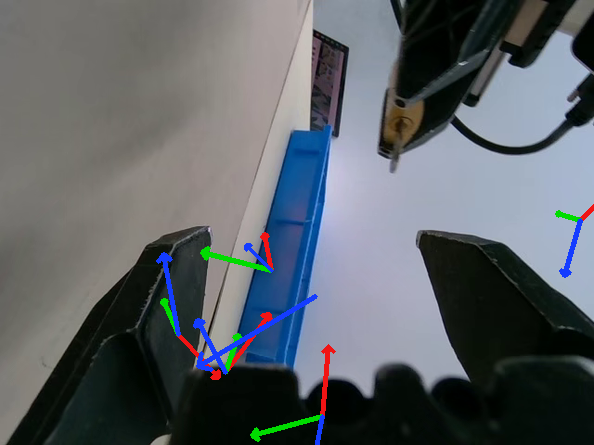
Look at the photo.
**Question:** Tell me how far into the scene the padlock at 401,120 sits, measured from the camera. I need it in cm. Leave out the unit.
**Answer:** 10.2

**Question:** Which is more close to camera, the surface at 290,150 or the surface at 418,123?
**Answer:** surface at 418,123

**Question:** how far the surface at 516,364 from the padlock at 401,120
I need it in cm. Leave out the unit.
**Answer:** 7.0

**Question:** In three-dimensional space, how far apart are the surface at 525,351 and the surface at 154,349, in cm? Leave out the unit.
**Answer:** 6.3

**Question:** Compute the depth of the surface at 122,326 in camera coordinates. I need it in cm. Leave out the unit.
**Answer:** 5.7

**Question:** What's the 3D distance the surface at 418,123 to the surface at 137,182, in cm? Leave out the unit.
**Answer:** 11.4

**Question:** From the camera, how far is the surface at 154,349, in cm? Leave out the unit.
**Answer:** 6.1

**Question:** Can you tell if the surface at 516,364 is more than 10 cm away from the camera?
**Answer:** no

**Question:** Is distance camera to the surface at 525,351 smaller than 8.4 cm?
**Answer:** yes

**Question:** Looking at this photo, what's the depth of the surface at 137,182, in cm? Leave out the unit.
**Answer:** 15.4

